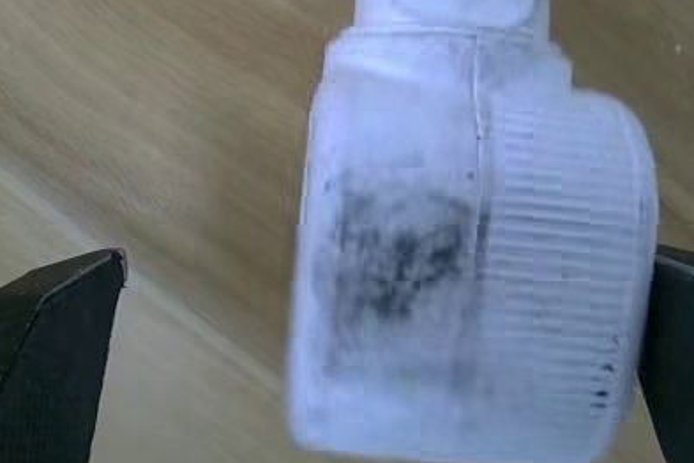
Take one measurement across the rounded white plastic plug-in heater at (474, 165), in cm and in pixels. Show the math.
Real span ≈ 4.6 cm
Edge pixels: (307, 152), (655, 180)
Span in the image = √((655 - 307)² + (180 - 152)²) = 349 px
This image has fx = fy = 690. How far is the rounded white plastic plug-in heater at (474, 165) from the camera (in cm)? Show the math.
Depth = focal length × real span / span in the image = 690 × 4.6 / 349 = 9.1 cm
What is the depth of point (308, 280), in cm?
9.2
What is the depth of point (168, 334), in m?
0.143
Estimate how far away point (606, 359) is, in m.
0.088
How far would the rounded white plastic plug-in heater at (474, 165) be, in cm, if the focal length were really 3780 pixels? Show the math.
Depth = focal length × real span / span in the image = 3780 × 4.6 / 349 = 49.8 cm
